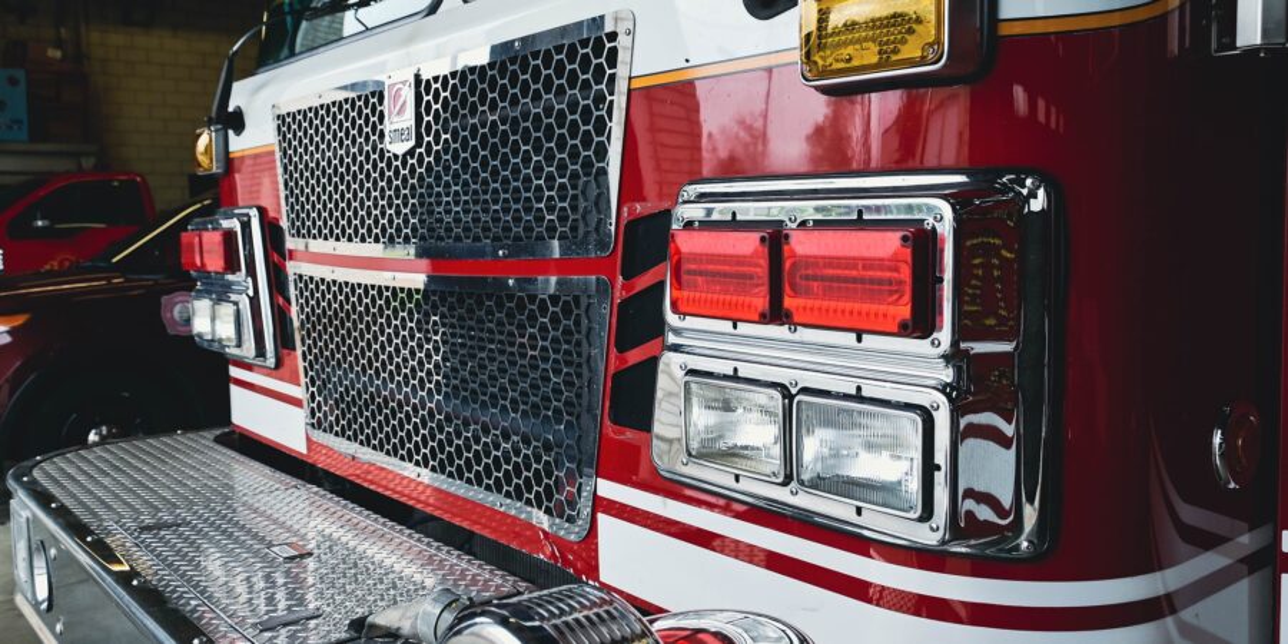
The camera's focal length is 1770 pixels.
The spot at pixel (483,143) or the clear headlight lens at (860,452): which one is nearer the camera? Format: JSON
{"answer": "clear headlight lens at (860,452)"}
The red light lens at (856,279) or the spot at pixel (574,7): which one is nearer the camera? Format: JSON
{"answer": "red light lens at (856,279)"}
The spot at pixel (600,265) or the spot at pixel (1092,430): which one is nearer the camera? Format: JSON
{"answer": "spot at pixel (1092,430)"}
